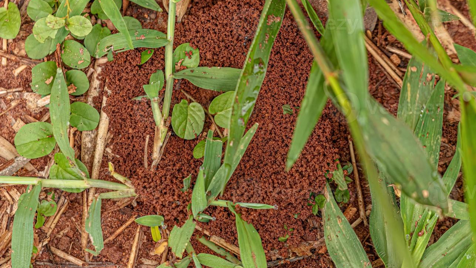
[request] Give your best guess for how wide the small round green leaf at (34, 140) is. Give it in centimeters.
[reply] 1.5 cm
[request] Check the length of the wide grass leaf at (61, 114). Give it in centimeters.
[reply] 3.9 cm
[request] Width of the wide grass leaf at (61, 114) please. Give it in centimeters.
[reply] 0.8 cm
[request] the depth at the wide grass leaf at (61, 114)? Give it in centimeters.
[reply] 18.7 cm
